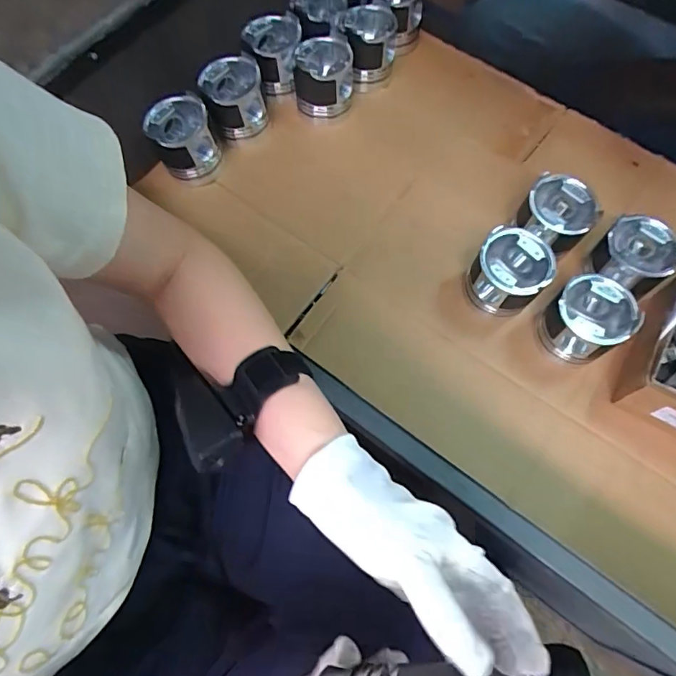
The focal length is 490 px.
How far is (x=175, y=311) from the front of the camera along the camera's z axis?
376 millimetres

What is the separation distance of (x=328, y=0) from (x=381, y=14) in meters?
0.10

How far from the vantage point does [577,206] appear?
2.340 ft

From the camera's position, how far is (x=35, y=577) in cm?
25.8

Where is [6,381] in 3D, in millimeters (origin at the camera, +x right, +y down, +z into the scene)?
(-151, 20, 225)

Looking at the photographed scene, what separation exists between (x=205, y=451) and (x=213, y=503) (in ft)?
0.52

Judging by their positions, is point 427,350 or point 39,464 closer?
point 39,464

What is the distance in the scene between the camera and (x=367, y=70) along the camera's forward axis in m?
0.84

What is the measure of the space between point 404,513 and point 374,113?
79.8cm

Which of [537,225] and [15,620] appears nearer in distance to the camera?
[15,620]

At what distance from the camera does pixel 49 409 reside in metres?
0.24

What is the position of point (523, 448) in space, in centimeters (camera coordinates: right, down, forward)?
(25.8, 15.3, 67.7)

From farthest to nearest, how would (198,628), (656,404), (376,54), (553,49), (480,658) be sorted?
(553,49), (376,54), (656,404), (198,628), (480,658)

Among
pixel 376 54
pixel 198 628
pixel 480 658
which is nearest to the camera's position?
pixel 480 658

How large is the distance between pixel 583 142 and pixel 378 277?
0.45m

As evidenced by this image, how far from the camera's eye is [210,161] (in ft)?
2.63

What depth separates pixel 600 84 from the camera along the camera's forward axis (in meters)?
0.91

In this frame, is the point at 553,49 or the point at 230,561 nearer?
the point at 230,561

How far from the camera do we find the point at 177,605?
0.44 meters

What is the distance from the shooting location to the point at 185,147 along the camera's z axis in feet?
2.40

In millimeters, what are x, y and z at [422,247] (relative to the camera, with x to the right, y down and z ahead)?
(133, -142, 759)

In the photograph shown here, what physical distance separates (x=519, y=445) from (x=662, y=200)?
518 millimetres

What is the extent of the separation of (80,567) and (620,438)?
64.1 centimetres
